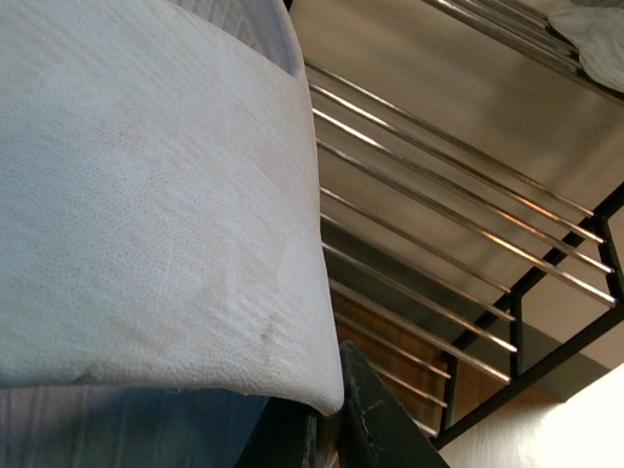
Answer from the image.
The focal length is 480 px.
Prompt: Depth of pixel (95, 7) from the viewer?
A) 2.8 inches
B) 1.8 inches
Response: A) 2.8 inches

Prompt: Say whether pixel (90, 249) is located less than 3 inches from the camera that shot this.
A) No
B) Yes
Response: B) Yes

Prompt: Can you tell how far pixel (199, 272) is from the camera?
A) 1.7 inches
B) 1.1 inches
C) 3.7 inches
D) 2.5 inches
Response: D) 2.5 inches

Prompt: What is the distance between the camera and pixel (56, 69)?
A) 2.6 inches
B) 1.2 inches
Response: A) 2.6 inches

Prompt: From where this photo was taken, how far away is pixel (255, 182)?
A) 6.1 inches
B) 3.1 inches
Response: B) 3.1 inches

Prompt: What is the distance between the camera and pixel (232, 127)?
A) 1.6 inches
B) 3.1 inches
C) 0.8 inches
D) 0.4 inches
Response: B) 3.1 inches

